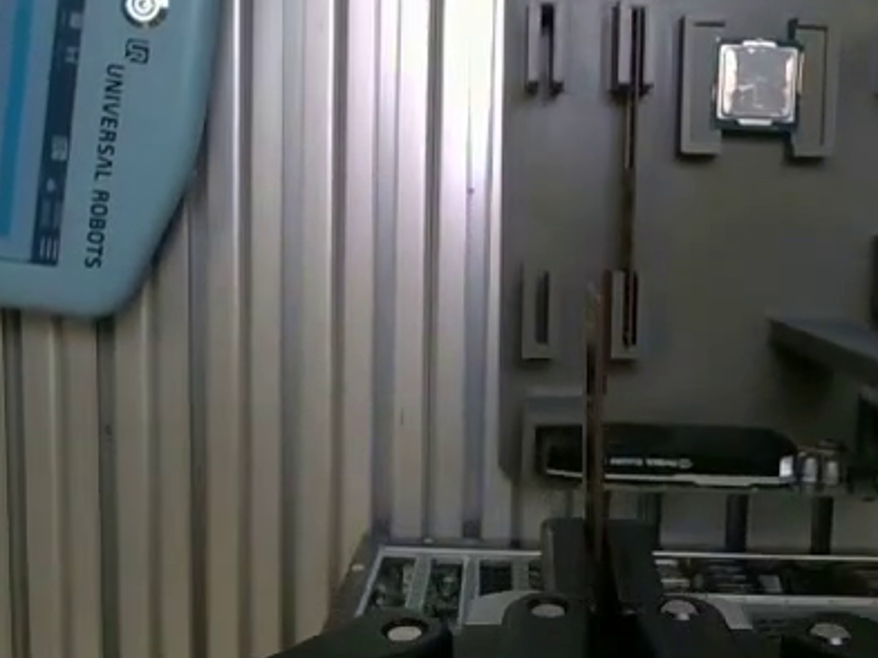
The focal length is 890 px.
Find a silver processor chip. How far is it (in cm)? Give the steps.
Position in the image: (760, 72)
Edge pixels: (755, 129), (760, 40)
Size in pixels = sqrt((760 - 755)^2 + (129 - 40)^2) = 89 px
Actual size ≈ 3.6 cm
Depth = focal length * actual size / size in pixels = 890 * 3.6 / 89 = 36.0 cm
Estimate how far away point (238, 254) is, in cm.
37.8
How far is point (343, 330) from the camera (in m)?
0.383
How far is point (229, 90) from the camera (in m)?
0.371
